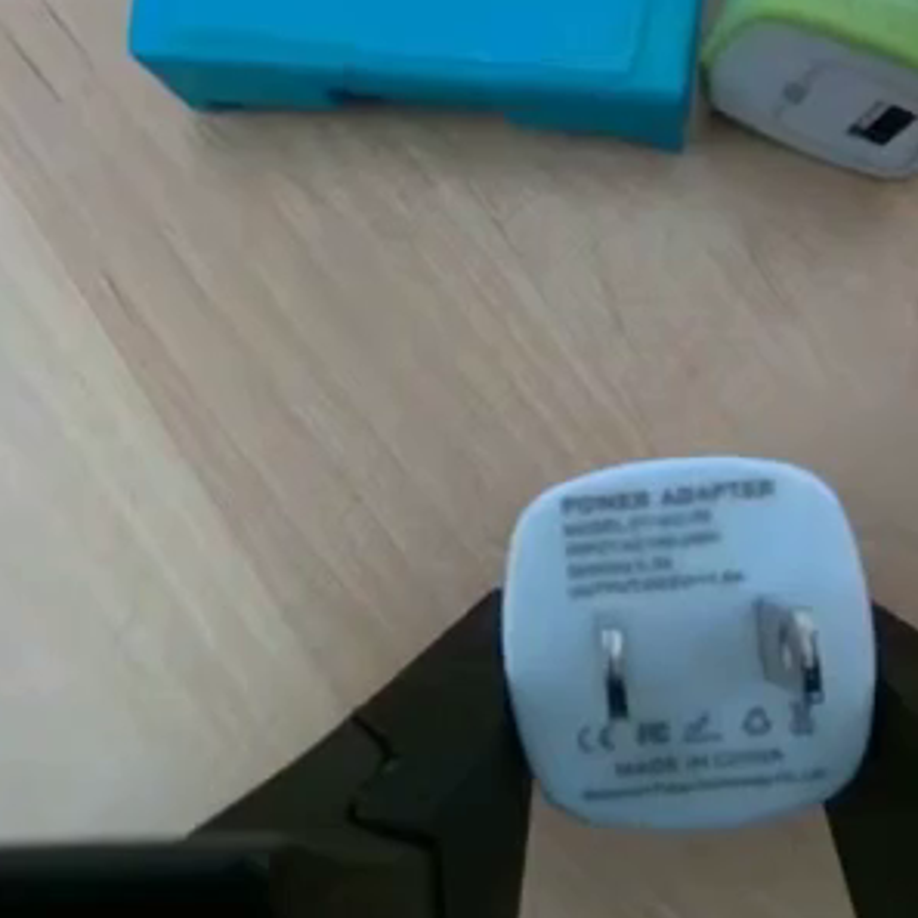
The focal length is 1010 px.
(1) Is the white plug adapter at pixel (690, 607)'s width bigger than 6 centimetres? (yes/no)
Solution: no
